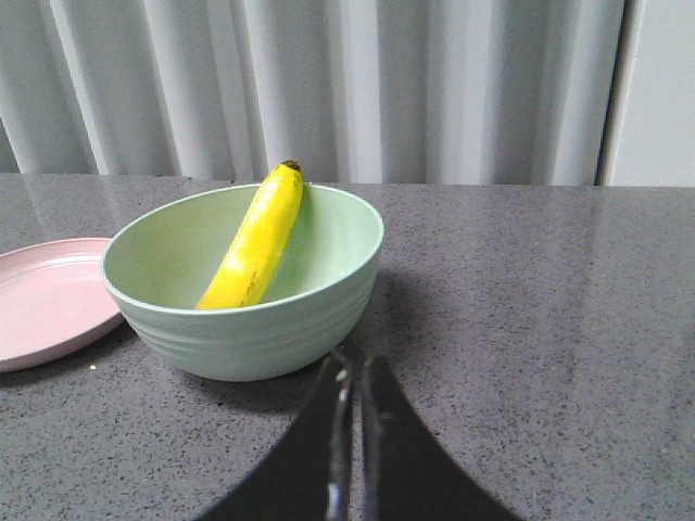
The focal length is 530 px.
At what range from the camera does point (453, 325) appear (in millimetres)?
428

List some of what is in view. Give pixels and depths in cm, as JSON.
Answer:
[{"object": "banana", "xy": [255, 240], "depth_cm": 42.2}, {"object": "bowl", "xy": [249, 315], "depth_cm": 29.4}]

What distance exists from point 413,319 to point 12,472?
291mm

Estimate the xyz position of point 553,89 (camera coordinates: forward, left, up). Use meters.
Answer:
(0.638, -0.240, 0.190)

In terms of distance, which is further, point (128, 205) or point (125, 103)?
point (125, 103)

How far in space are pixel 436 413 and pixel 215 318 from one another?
15.6 centimetres

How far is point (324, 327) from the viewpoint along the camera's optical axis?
1.077 feet

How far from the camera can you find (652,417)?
0.33 m

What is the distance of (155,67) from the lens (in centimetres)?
73.9

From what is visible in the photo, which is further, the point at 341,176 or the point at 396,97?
the point at 341,176

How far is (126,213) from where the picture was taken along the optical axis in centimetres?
67.8

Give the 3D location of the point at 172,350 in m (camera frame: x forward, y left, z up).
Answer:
(0.324, 0.109, -0.061)

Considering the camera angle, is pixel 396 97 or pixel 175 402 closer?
pixel 175 402

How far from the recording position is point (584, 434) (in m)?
0.32

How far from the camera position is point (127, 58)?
74.3 cm

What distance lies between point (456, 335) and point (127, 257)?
0.837 ft

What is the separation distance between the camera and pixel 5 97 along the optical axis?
79.8 cm

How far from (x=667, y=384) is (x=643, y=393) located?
1.9 cm
